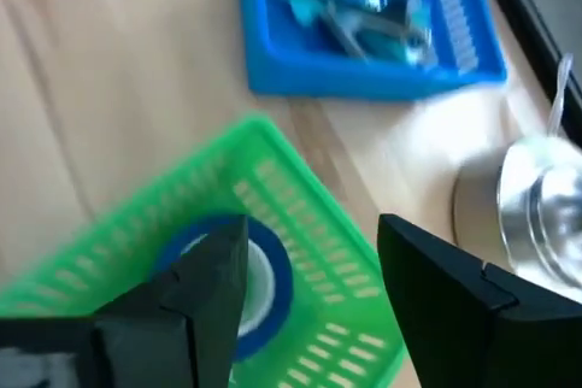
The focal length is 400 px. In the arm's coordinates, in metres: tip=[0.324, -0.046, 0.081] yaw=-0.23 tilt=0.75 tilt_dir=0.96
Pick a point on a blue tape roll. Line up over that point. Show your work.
Blue tape roll: at (264, 280)
Going straight down, the gripper lands at: (257, 259)
Offset right in the picture ~ 0.003 m
Offset up in the picture ~ -0.009 m
Picture right, in the arm's axes = (cos(yaw), sin(yaw)) = (cos(-0.23), sin(-0.23)) = (0.974, -0.228)
Picture up, in the arm's axes = (-sin(yaw), cos(yaw)) = (0.228, 0.974)
Move = offset right * picture right + offset up * picture up = 0.003 * (0.974, -0.228) + (-0.009) * (0.228, 0.974) = (0.001, -0.009) m
Goal = tip + move = (0.324, -0.046) + (0.001, -0.009) = (0.325, -0.055) m
Length of the move = sqrt(0.001**2 + (-0.009)**2) = 0.009 m
Already lined up (within 0.02 m)? 0.009 < 0.02, so yes
